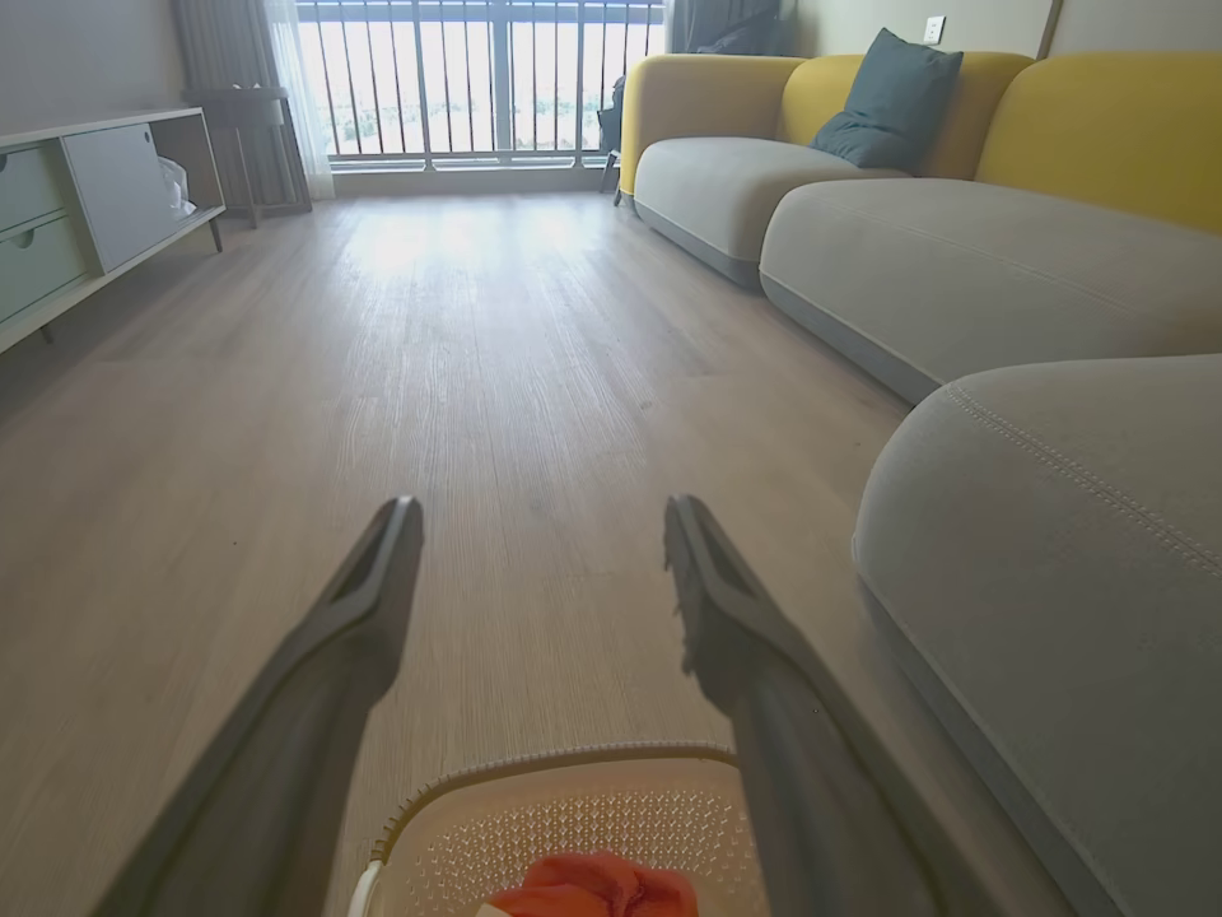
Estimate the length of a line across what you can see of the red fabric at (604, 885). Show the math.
True size ~ 11.7 cm
Endpoints: (522, 885), (690, 885)
Size in the image = 690 - 522 = 168 px
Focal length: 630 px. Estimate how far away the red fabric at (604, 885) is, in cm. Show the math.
Depth = focal length * true size / size in the image = 630 * 11.7 / 168 = 43.9 cm
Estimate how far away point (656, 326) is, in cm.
159.9
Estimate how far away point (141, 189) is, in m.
1.61
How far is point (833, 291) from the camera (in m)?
1.35
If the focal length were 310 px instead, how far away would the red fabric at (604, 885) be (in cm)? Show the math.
Depth = focal length * true size / size in the image = 310 * 11.7 / 168 = 21.6 cm
